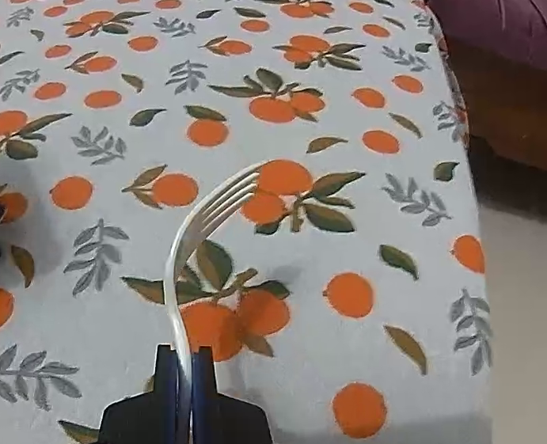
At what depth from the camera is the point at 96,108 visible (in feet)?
0.863

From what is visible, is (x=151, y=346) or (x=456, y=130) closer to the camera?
(x=151, y=346)

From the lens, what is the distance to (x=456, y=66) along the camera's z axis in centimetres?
64.5

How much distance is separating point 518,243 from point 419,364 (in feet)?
2.762

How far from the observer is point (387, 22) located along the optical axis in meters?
0.363

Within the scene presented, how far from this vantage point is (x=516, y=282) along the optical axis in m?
0.837

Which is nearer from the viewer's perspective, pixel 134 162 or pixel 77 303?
pixel 77 303

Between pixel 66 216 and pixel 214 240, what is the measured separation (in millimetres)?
70

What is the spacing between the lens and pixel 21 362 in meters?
0.162

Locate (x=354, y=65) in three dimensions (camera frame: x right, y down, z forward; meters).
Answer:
(0.056, -0.103, 0.311)

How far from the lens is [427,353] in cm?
18.2

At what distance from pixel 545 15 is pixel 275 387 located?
0.764 metres

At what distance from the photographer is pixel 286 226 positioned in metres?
0.217

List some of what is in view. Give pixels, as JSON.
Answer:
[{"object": "white plastic fork", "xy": [172, 274]}]

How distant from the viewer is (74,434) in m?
0.148

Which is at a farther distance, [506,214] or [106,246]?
[506,214]

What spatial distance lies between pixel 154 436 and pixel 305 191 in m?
0.161

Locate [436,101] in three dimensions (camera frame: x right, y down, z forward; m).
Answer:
(0.106, -0.076, 0.294)
